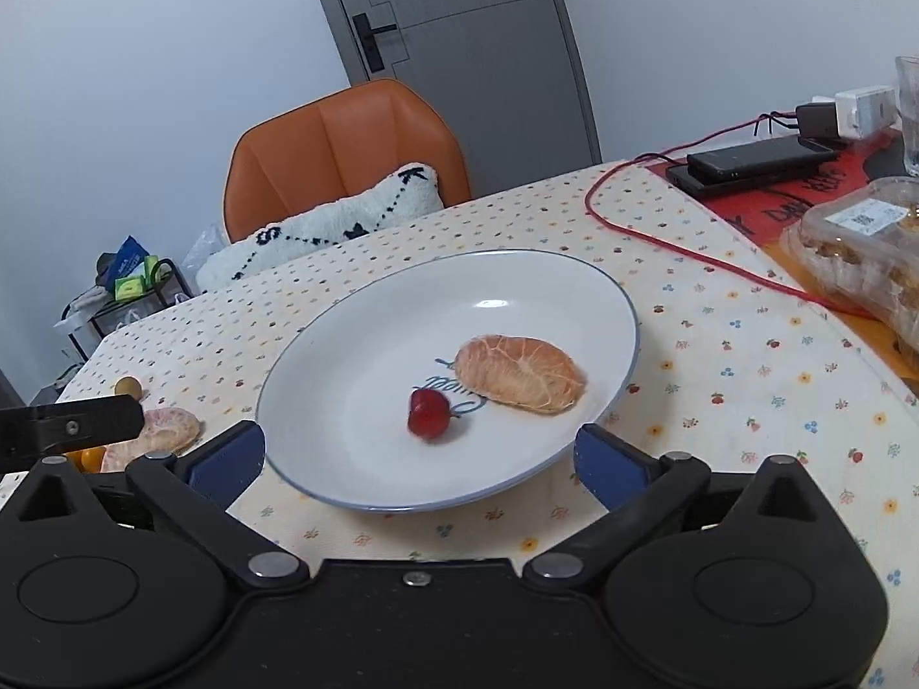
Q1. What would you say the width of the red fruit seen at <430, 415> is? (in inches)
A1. 0.8 in

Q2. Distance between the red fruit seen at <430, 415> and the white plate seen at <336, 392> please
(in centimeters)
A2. 8.1 cm

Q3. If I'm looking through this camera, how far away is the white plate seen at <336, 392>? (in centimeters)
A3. 29.5 cm

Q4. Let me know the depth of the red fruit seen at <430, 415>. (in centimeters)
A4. 23.6 cm

